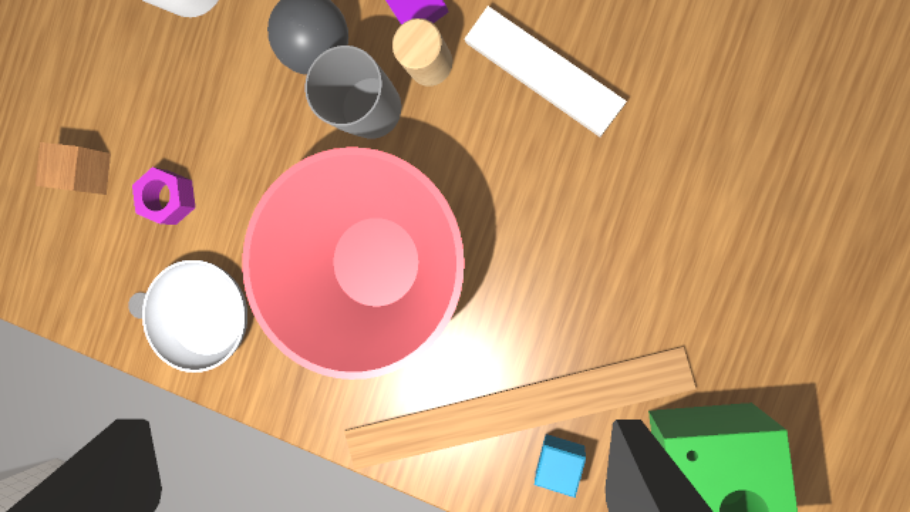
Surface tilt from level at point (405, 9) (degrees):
0
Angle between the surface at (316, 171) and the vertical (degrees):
33
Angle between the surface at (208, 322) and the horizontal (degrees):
0
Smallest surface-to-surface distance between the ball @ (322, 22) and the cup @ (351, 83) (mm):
8
